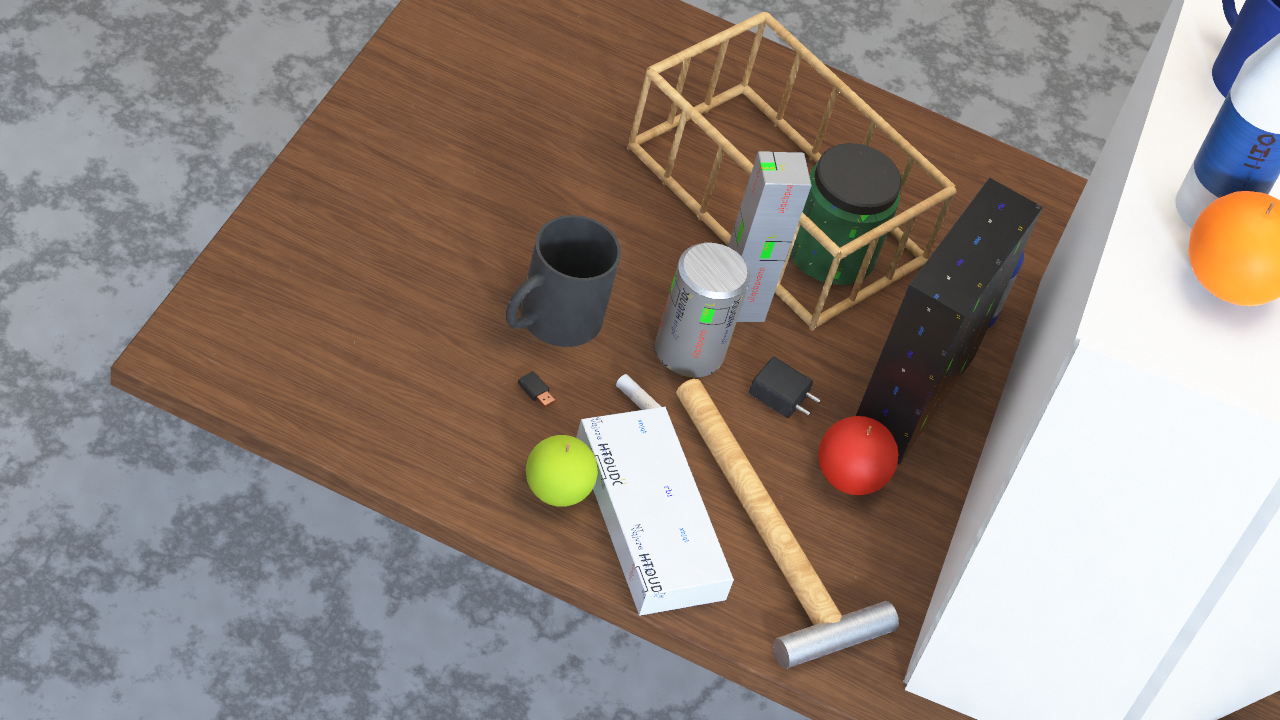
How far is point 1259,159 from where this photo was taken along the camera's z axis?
5.861 feet

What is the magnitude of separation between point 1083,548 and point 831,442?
34.9 centimetres

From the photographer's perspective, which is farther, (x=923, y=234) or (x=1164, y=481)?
(x=923, y=234)

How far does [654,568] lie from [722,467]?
0.482ft

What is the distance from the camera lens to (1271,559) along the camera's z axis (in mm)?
1890

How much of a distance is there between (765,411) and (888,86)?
1.302 meters

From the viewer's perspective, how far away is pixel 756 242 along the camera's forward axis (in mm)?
2258

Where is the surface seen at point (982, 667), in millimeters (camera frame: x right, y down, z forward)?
(284, 255, 2064)

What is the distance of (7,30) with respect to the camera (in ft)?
10.681

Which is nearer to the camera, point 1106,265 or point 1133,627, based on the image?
point 1106,265

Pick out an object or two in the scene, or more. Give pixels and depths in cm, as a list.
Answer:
- plug (536,389): 224.2 cm
- mug (567,282): 222.1 cm

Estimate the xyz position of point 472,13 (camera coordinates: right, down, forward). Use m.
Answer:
(-0.171, -0.354, 2.543)

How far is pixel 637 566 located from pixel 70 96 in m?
1.411

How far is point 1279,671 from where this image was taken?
2143mm

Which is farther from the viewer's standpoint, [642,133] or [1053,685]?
[642,133]

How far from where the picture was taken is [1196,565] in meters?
1.884

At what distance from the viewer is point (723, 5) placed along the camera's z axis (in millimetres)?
3535

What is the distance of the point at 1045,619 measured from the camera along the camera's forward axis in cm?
199.1
